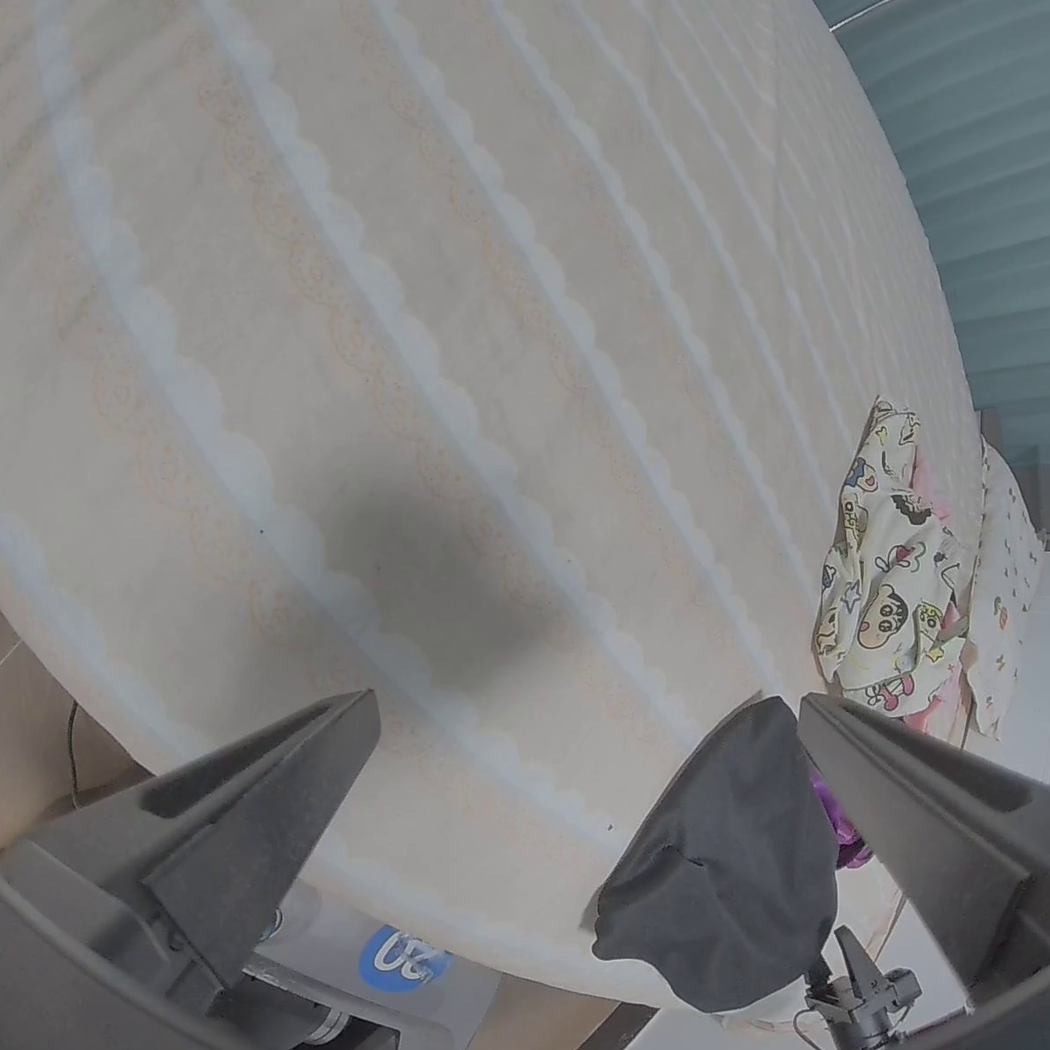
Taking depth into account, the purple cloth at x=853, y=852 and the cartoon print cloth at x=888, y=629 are 0.305 metres apart.
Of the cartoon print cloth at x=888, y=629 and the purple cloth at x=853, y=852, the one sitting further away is the purple cloth.
